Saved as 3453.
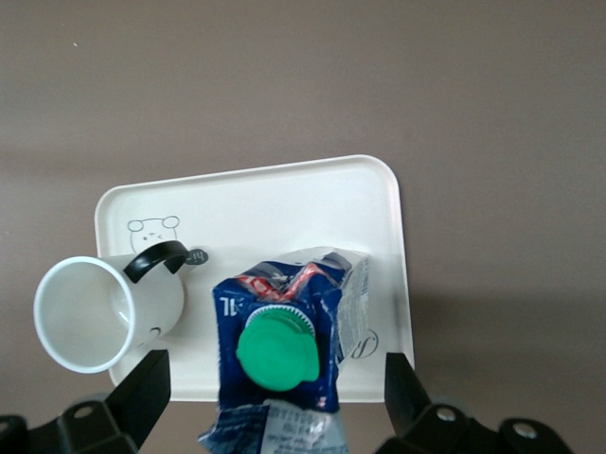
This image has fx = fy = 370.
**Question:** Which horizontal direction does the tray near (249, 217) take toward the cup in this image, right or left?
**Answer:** left

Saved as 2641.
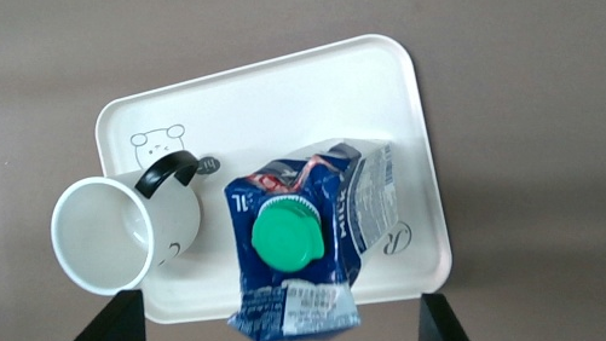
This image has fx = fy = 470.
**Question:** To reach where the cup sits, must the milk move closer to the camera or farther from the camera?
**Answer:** farther

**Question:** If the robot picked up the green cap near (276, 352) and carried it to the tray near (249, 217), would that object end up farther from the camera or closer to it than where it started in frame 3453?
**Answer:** farther

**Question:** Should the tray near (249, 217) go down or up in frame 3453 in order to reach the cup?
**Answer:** down

